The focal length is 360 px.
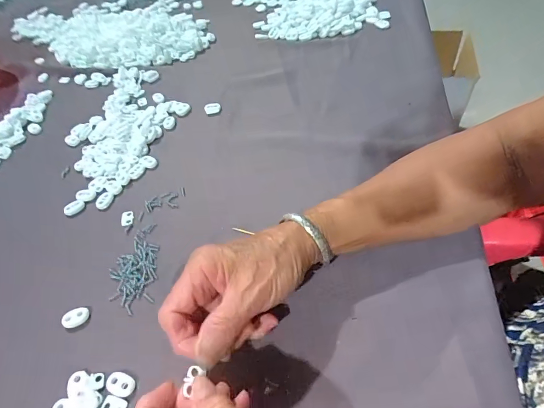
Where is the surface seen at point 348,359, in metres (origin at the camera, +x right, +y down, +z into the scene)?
(0.058, 0.117, 0.275)

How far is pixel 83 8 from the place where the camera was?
0.768 m

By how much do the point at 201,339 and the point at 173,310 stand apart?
28mm

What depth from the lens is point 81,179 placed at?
1.457 ft

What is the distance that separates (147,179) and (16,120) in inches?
9.84

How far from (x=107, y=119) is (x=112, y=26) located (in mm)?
235

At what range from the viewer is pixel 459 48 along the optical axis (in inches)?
42.46

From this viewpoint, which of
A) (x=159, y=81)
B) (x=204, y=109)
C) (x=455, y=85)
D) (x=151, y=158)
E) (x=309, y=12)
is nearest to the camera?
(x=151, y=158)

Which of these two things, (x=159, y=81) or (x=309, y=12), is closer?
(x=159, y=81)

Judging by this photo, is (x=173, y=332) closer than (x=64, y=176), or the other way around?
(x=173, y=332)

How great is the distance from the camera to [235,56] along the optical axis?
23.29 inches

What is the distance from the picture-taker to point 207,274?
0.830 ft

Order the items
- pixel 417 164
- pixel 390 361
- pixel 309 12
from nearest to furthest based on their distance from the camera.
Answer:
pixel 390 361, pixel 417 164, pixel 309 12

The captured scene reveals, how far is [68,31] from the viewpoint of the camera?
2.274 ft

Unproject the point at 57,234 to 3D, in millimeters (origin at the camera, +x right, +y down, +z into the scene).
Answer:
(-273, 39, 463)

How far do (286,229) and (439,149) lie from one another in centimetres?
16.3

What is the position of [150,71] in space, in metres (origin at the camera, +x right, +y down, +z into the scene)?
(-0.189, -0.206, 0.566)

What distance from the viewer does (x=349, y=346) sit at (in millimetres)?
281

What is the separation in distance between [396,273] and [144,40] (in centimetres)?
52.9

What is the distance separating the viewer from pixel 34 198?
1.457ft

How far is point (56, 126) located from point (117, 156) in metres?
0.127

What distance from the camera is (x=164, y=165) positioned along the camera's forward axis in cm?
44.2

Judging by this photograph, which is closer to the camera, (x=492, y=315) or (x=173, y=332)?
(x=173, y=332)
